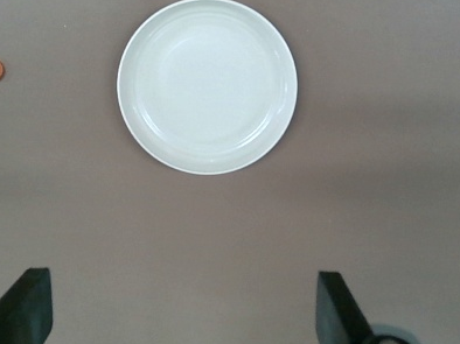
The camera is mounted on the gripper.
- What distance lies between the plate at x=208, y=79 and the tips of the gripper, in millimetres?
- approximately 367 mm
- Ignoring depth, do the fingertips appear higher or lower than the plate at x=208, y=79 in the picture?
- lower
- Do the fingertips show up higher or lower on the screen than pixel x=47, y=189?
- lower
